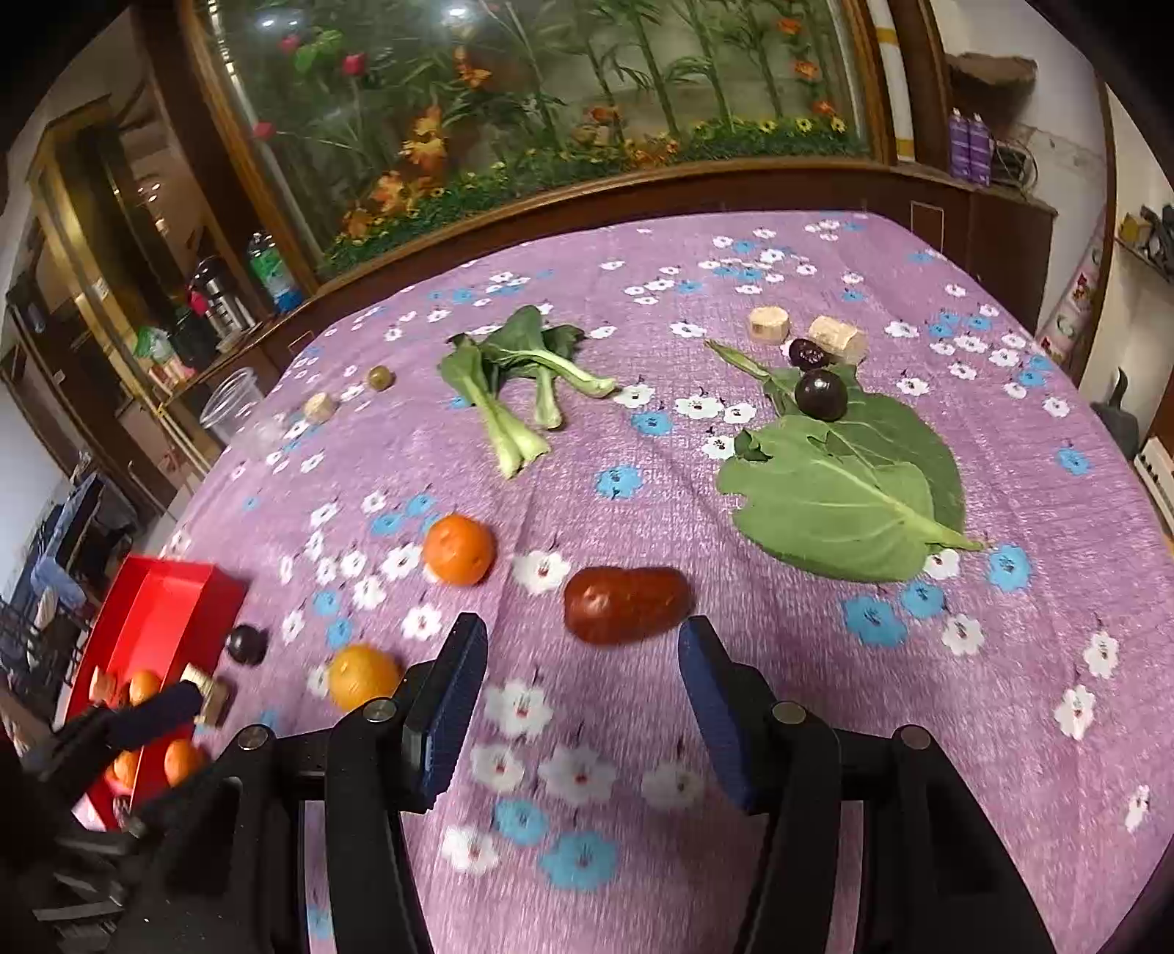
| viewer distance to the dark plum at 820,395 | 20.1 centimeters. |
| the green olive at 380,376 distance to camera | 37.8 centimeters. |
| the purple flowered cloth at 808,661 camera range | 14.1 centimeters. |
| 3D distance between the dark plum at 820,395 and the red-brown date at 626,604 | 14.7 centimeters. |
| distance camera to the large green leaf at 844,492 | 16.8 centimeters. |
